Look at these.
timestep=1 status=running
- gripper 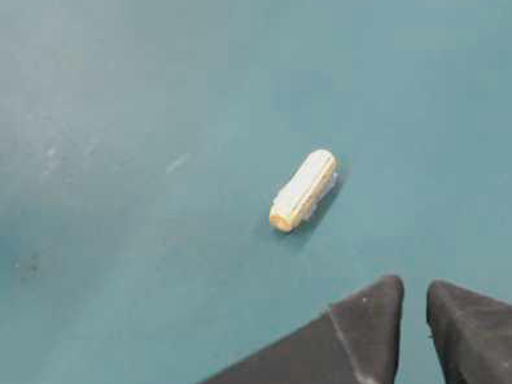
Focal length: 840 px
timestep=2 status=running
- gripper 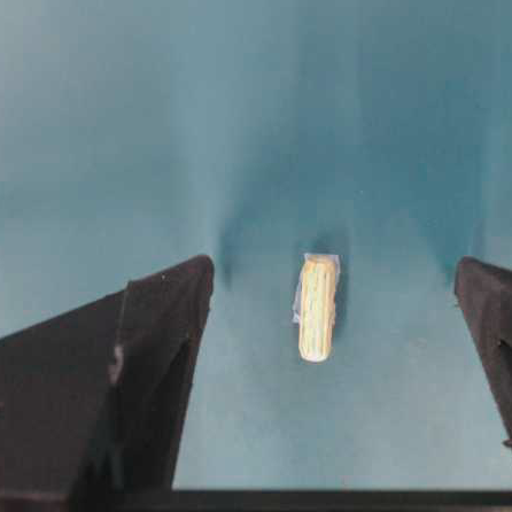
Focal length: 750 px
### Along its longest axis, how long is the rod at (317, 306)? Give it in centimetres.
2.2

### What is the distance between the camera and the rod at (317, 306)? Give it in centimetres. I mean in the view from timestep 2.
15.1

